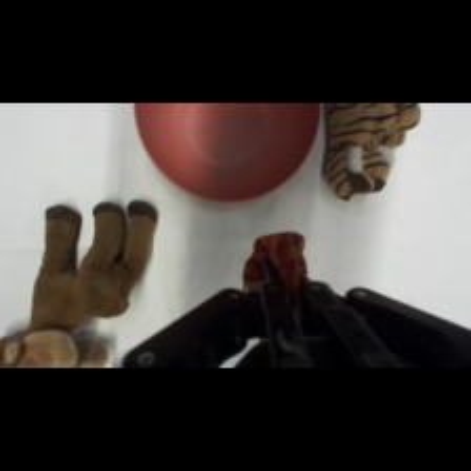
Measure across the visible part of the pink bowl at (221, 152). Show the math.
True span ≈ 15.6 cm
Opposite edges: (148, 152), (308, 152)
Span in pixels = 308 - 148 = 160 px
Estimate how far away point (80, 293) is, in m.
0.248
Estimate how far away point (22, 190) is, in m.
0.294
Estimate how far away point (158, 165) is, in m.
0.242
